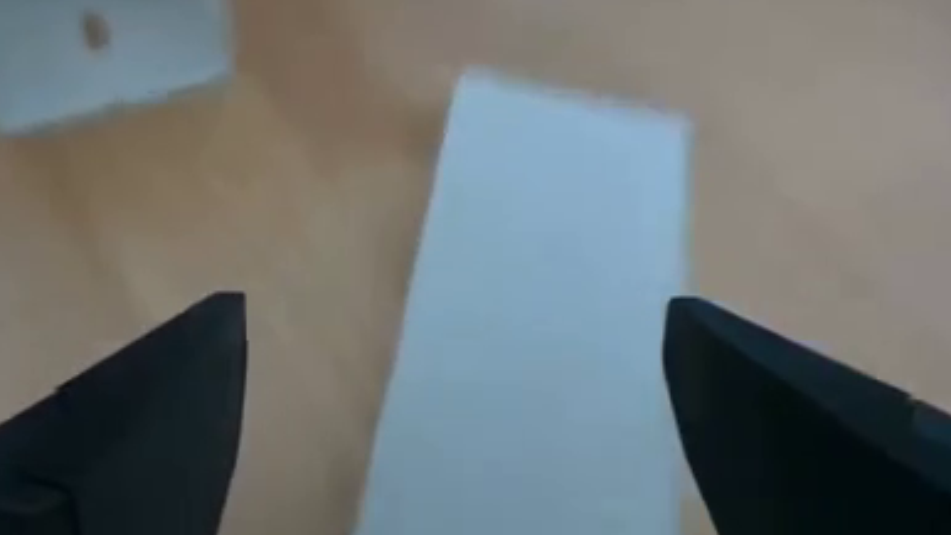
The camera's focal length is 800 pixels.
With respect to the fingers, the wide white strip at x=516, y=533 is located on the right.
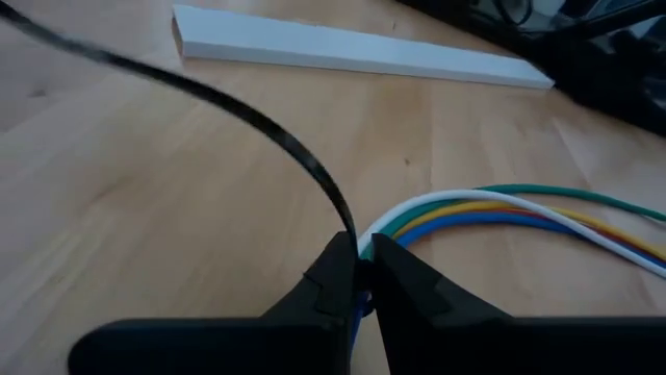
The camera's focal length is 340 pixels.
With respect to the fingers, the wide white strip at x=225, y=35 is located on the left.
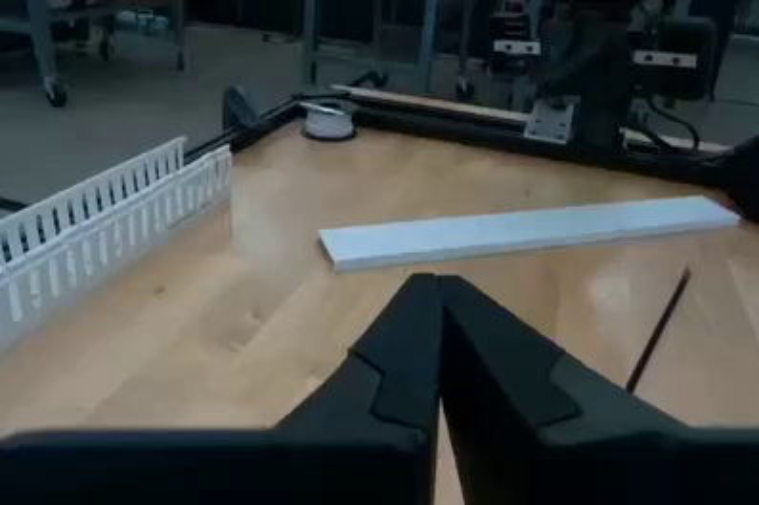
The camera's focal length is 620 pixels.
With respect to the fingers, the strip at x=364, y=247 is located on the left.
